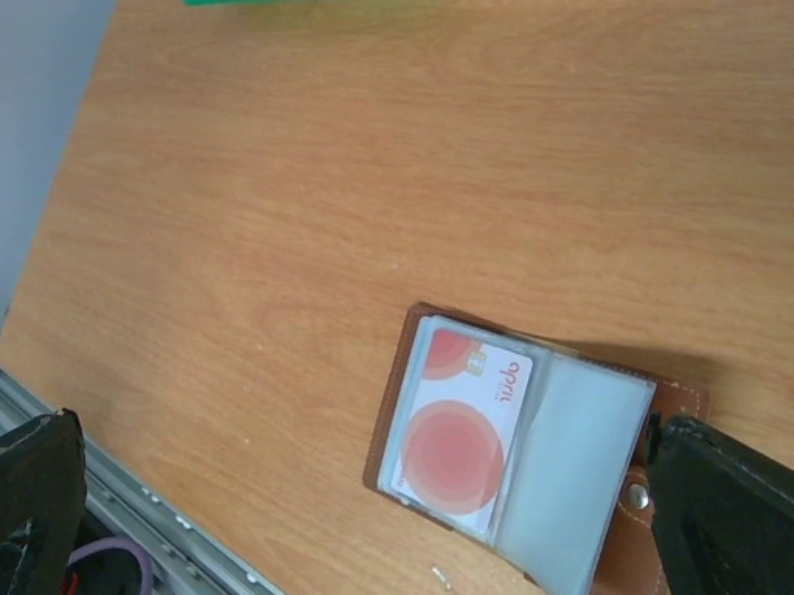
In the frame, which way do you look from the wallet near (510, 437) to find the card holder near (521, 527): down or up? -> down
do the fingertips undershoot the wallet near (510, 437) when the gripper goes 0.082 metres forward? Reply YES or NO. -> YES
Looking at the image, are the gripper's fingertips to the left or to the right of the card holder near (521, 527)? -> left
